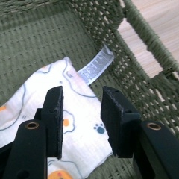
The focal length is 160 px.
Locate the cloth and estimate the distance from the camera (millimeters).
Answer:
[19,108], 206 millimeters

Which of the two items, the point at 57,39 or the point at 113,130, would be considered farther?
the point at 57,39

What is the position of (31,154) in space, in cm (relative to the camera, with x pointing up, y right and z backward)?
(-2.2, -2.0, -5.3)

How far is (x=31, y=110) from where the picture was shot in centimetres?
21.0

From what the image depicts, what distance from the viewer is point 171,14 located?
0.37 metres

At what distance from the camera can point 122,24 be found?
0.34m

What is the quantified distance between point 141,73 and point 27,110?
0.16m

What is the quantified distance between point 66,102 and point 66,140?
0.168 ft

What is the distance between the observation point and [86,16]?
0.28 metres

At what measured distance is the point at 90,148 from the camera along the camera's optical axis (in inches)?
8.45

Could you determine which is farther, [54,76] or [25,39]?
[25,39]

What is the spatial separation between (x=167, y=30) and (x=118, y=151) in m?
0.34

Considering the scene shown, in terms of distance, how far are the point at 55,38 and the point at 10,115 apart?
15.7 centimetres

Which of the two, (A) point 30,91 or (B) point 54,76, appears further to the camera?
(B) point 54,76

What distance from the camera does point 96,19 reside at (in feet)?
0.85

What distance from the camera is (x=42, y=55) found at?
269 millimetres

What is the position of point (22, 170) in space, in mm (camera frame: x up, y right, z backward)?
(-24, -20, -46)

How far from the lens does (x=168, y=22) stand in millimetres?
361
